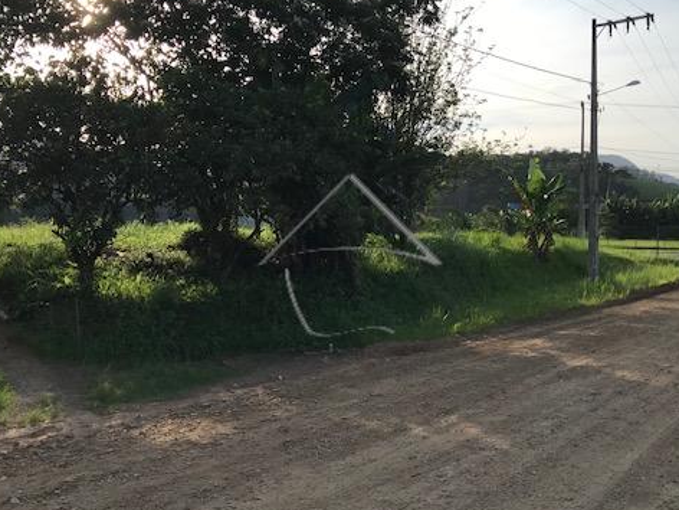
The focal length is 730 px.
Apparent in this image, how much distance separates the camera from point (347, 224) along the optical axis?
38.9 ft

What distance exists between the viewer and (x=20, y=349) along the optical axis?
922 cm

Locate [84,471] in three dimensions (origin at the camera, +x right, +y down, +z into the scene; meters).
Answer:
(-1.91, 1.62, 5.47)

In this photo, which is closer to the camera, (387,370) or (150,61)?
(387,370)

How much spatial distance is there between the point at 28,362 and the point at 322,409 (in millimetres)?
3927

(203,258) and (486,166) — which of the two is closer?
(203,258)

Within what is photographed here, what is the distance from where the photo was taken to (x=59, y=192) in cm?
1027

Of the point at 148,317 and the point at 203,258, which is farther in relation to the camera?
the point at 203,258

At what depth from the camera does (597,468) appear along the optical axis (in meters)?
5.44

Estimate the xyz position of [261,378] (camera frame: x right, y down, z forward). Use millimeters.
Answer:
(-957, 1503, 8889)

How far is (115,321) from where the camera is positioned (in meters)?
9.84

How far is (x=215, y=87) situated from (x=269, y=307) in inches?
136

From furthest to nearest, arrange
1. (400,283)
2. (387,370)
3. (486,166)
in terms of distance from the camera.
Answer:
(486,166)
(400,283)
(387,370)

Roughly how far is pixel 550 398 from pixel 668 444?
1650 mm

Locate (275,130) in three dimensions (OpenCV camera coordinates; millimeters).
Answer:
(-919, -1789, 10451)

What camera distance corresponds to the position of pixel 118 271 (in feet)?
39.2

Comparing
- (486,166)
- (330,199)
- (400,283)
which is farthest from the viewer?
(486,166)

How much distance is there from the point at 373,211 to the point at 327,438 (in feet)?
23.1

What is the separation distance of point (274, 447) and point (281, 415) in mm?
1032

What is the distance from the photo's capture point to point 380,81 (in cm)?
1289

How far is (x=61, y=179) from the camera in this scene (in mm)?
10007

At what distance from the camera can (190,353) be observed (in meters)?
9.70

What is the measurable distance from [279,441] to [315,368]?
10.8 feet
